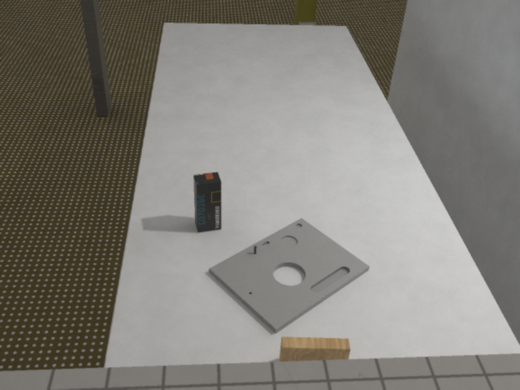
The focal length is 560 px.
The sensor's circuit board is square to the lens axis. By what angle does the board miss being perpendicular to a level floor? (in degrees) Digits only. 37
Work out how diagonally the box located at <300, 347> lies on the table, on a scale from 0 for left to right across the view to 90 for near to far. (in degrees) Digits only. 0
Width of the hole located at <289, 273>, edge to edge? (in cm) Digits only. 5
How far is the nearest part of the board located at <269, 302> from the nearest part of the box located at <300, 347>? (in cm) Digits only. 4
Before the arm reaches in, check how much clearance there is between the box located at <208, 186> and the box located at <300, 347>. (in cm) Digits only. 28
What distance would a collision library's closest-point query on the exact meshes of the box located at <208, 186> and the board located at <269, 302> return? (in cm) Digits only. 7
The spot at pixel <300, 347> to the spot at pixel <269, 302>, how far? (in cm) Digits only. 12
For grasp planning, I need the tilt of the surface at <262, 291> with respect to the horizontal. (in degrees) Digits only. 0
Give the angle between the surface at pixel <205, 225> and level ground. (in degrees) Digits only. 90
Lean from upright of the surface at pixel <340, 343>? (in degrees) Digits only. 90
